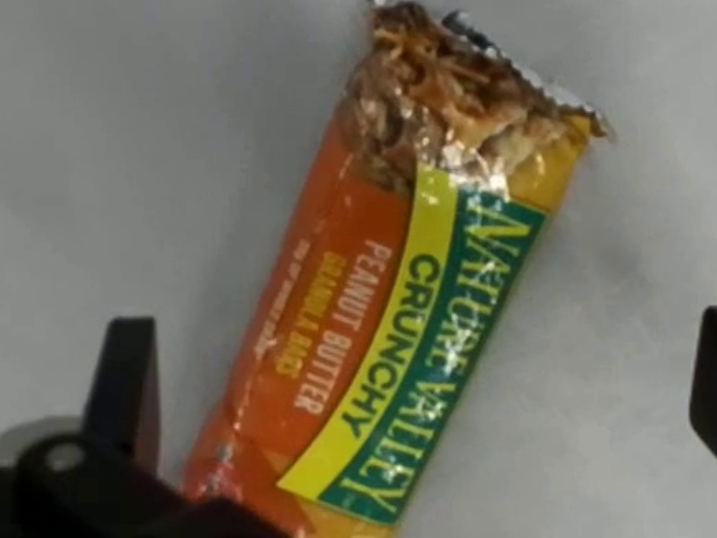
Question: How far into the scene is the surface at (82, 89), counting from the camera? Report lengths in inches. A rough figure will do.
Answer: The surface at (82, 89) sits 8 in from the camera.

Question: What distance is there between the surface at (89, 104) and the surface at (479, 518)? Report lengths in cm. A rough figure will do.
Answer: Taking depth into account, the surface at (89, 104) and the surface at (479, 518) are 12 cm apart.

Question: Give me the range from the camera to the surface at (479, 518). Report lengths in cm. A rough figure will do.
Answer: The surface at (479, 518) is at a depth of 22 cm.

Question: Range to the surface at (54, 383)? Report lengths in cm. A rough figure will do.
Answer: The surface at (54, 383) lies at roughly 21 cm from the camera.

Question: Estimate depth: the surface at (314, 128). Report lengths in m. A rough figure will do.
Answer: The depth of the surface at (314, 128) is 0.20 m.

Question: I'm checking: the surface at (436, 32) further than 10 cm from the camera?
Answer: yes

